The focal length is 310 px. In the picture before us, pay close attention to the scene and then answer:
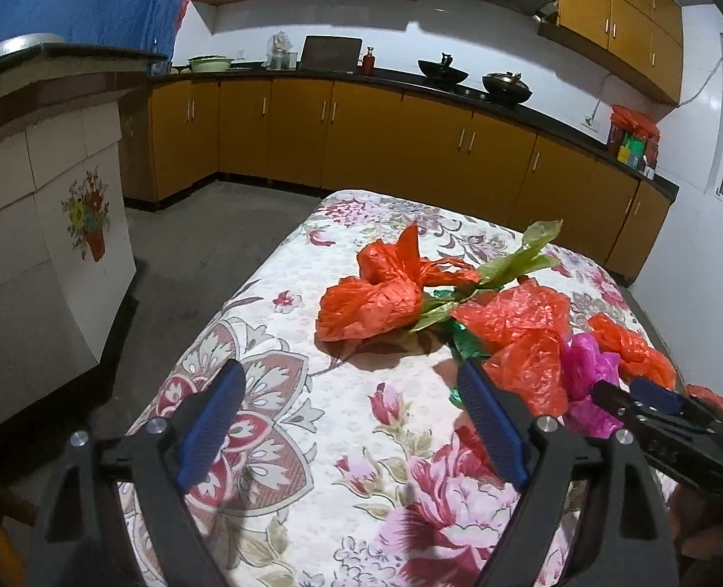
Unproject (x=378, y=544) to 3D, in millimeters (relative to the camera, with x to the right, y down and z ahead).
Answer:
(11, 136, 123)

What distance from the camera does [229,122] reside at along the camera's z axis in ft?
5.154

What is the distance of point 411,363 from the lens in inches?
9.19

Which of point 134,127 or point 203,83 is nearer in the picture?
point 134,127

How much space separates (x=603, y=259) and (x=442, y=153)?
129.8 centimetres

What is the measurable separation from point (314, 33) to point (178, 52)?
1057 mm

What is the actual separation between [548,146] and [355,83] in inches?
43.45

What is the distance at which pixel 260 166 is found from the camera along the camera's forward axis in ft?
5.648

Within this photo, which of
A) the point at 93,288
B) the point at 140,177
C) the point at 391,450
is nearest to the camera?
the point at 391,450

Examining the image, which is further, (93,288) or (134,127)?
(134,127)

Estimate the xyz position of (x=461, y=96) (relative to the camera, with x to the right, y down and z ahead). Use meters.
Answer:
(0.527, -1.010, 1.272)

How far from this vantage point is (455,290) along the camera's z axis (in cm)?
26.4

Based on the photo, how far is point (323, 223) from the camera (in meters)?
0.402

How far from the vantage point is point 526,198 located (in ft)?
4.909

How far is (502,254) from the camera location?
42.2cm

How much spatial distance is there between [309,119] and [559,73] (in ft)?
5.897

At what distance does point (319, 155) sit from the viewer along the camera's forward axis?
1.619 meters

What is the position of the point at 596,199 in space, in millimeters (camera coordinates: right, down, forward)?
(1419, -550, 1360)

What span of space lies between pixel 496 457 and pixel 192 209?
5.911ft

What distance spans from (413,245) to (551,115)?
7.290 ft

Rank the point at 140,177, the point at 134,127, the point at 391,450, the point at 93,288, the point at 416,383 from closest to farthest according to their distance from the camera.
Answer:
the point at 391,450, the point at 416,383, the point at 93,288, the point at 134,127, the point at 140,177

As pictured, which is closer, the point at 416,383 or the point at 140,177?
the point at 416,383

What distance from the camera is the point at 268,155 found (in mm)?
1665
